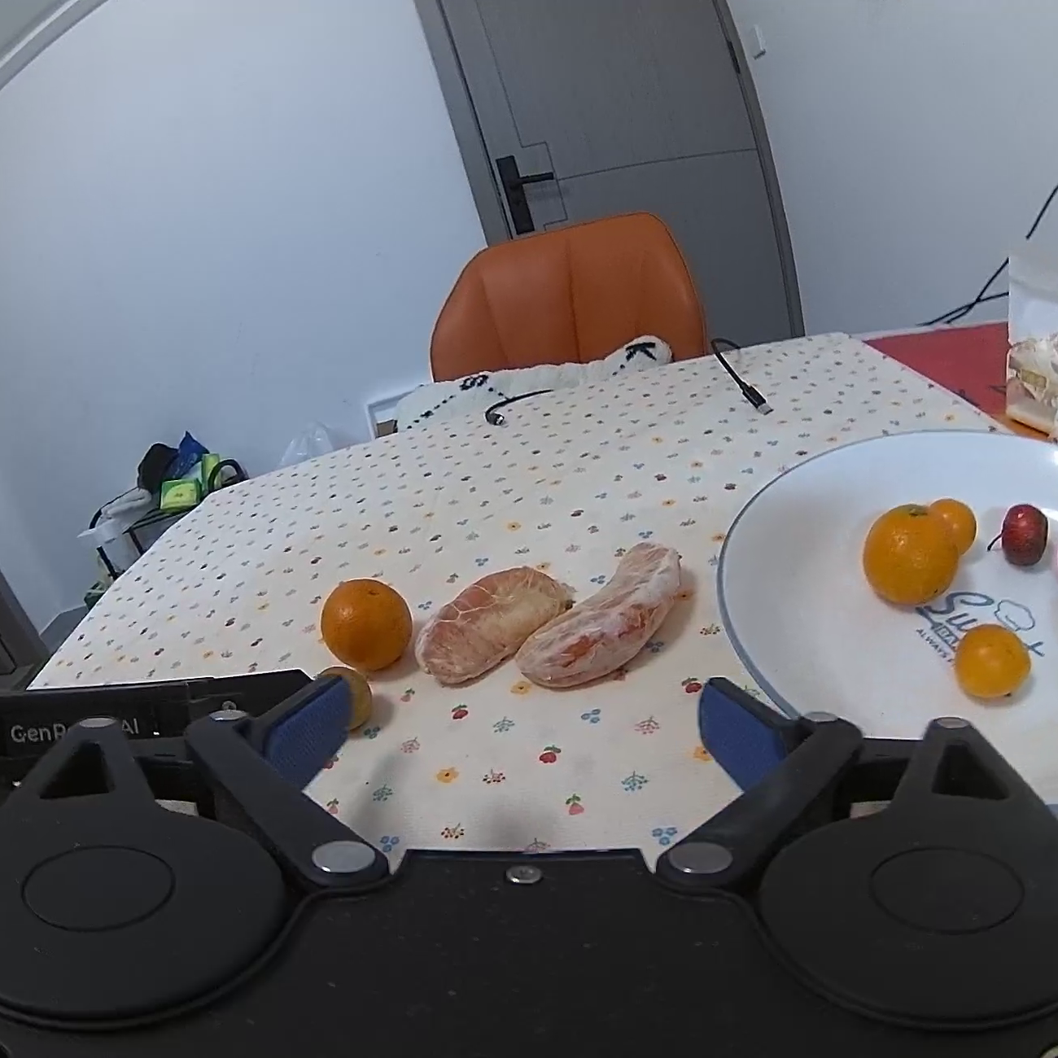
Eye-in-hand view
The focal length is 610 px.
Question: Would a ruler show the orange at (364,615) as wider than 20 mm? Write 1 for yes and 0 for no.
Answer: 1

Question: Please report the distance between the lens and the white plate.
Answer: I'd estimate 201 mm.

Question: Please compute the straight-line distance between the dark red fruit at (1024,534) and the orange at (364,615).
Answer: ~278 mm

